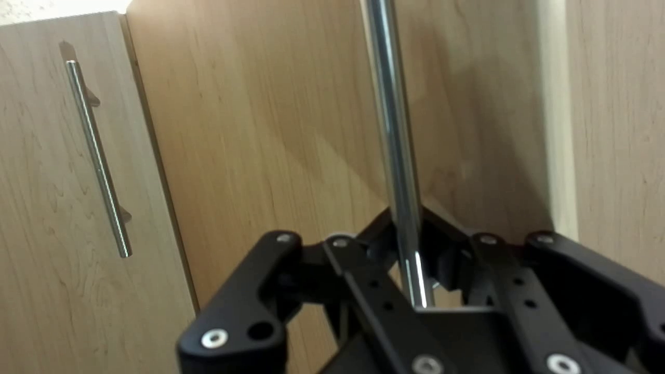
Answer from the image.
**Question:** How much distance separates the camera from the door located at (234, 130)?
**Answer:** 42.9 centimetres

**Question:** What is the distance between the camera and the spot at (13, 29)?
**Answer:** 38.2 centimetres

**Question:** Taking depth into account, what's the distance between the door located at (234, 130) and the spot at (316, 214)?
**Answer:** 13.5 centimetres

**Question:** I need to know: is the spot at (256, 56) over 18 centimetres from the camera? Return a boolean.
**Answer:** True

